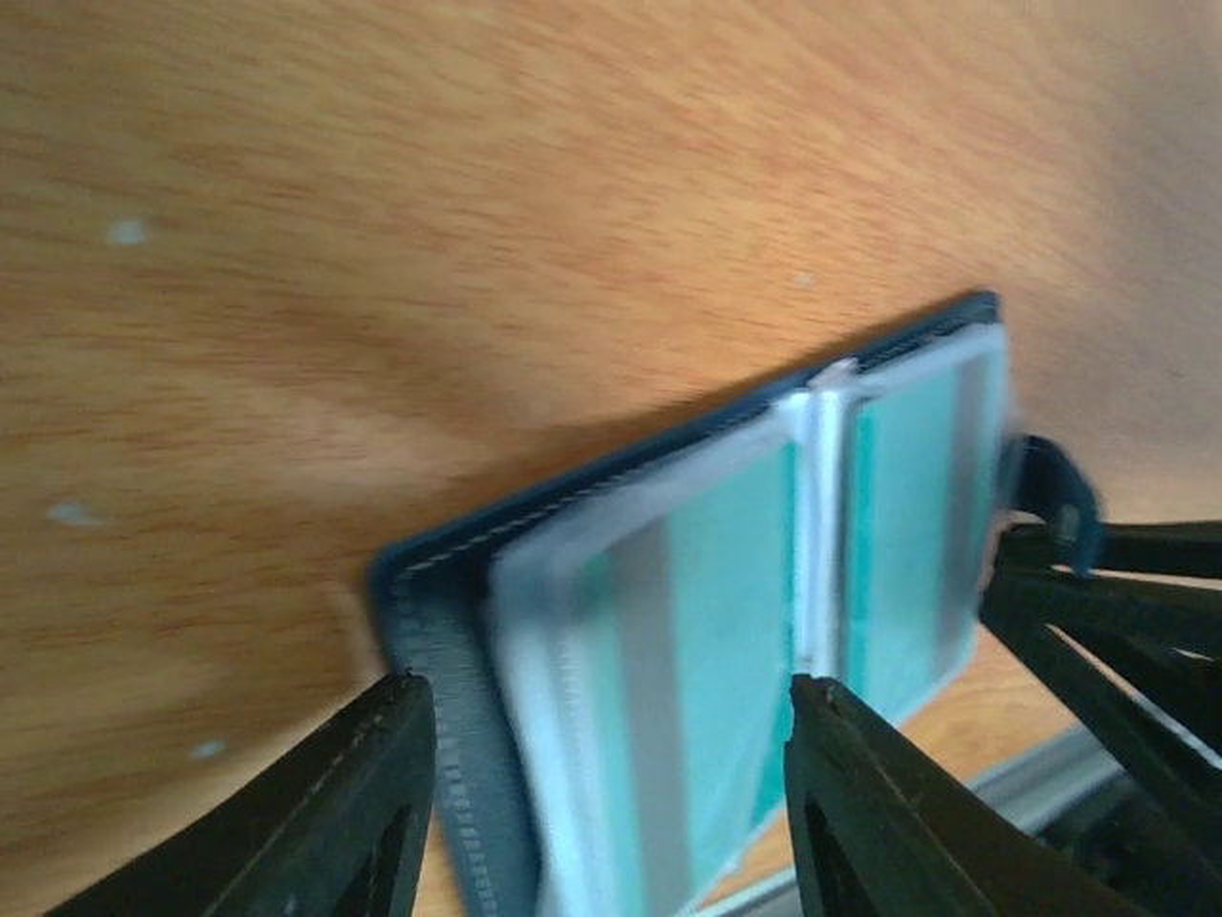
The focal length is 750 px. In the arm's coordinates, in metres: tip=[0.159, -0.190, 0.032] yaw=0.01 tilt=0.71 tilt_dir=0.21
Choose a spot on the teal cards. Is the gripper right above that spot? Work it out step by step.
Teal cards: at (736, 575)
Where the gripper would land: (537, 661)
Offset right in the picture ≈ 0.040 m
Offset up in the picture ≈ 0.002 m
Picture right, in the arm's axes = (cos(yaw), sin(yaw)) = (cos(0.01), sin(0.01)) = (1.000, 0.010)
Picture up, in the arm's axes = (-sin(yaw), cos(yaw)) = (-0.010, 1.000)
Move = offset right × picture right + offset up × picture up = 0.040 × (1.000, 0.010) + 0.002 × (-0.010, 1.000) = (0.040, 0.002) m
Target = tip + move = (0.159, -0.190) + (0.040, 0.002) = (0.199, -0.188) m
Distance to move = √(0.040² + 0.002²) = 0.040 m
Lined up (within 0.02 m)? 0.040 ≥ 0.02, so no
